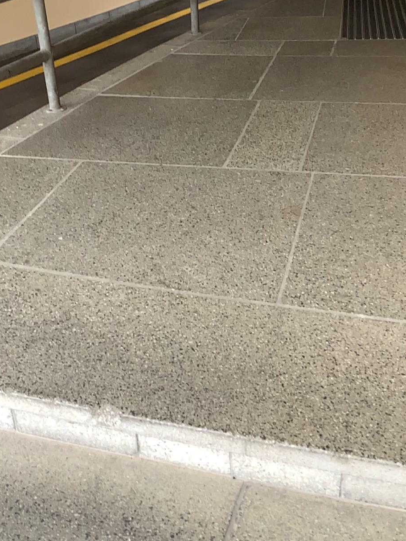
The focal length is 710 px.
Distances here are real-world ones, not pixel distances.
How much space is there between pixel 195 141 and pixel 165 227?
2.07 ft

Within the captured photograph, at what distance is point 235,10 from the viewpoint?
13.7ft

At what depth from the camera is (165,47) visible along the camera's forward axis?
3456 millimetres

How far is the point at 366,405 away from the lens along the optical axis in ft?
4.19

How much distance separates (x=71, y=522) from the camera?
1.27 meters

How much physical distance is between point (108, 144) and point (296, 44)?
1.48 meters

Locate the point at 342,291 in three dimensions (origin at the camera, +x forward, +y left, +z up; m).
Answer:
(1.59, -0.31, -0.05)

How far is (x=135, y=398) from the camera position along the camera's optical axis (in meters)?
1.33

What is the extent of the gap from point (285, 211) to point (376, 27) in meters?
2.22

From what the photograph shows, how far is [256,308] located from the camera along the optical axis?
1548mm

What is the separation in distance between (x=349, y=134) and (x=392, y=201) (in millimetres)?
534

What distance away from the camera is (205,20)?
3.89m

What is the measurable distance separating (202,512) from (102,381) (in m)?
0.30

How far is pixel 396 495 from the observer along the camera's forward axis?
4.07 ft

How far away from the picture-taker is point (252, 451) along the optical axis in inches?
50.0

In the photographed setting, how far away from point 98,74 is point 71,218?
1362 millimetres

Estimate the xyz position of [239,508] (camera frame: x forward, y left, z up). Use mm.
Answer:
(1274, -64, -420)

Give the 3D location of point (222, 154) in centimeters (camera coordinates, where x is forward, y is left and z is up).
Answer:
(231, -6, 38)
